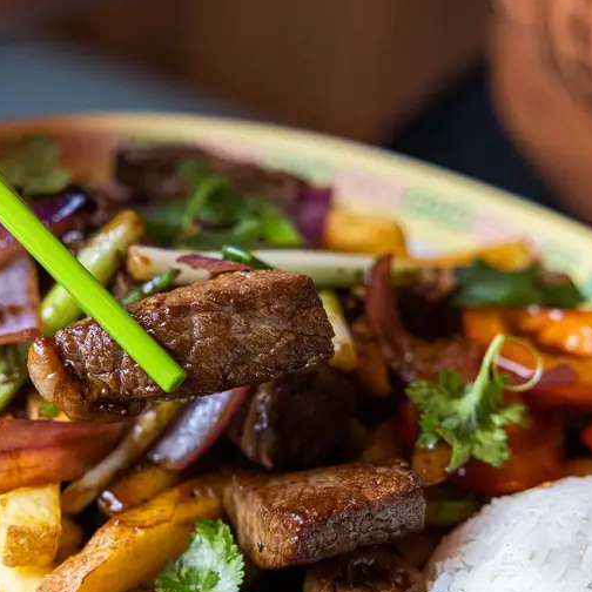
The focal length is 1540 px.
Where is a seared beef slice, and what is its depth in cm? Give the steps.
Location: (195, 337)
Edge pixels: (35, 382), (324, 311)
Size in the image = √((324 − 35)² + (382 − 311)²) = 298 px
Physical size ≈ 5.8 cm
Depth = focal length × physical size / size in the image = 1540 × 5.8 / 298 = 30.0 cm
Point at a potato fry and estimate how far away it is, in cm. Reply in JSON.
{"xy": [5, 578], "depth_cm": 32.6}
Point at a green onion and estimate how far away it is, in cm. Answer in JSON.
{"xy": [53, 318], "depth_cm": 34.8}
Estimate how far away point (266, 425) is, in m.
0.328
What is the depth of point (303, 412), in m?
0.330
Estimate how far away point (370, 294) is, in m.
0.370
